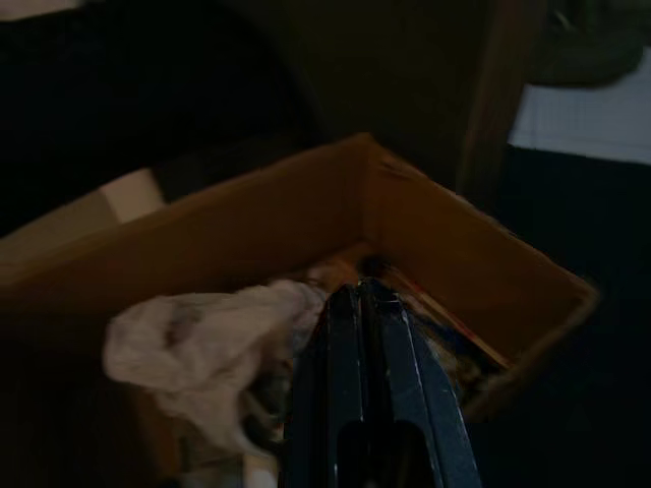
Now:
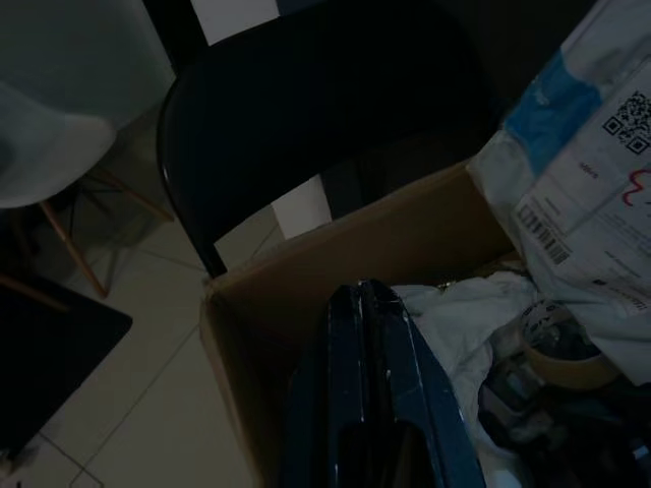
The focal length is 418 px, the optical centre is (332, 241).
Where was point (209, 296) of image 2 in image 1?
out of view
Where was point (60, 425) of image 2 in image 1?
out of view
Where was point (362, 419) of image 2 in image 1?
on the gripper
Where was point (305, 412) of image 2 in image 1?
on the gripper
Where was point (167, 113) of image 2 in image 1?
out of view
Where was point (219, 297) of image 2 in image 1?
out of view
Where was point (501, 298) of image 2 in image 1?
[267, 308]
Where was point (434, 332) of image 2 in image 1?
[197, 341]
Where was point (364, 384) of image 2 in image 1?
on the gripper
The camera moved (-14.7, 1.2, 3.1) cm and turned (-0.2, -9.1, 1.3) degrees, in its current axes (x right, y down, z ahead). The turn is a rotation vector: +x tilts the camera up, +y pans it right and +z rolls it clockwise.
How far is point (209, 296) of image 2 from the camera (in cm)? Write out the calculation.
Match in image 1: out of view, so can't triangulate
Depth ≈ 38.6 cm
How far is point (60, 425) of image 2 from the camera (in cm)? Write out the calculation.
Match in image 1: out of view, so can't triangulate
Depth ≈ 94.0 cm
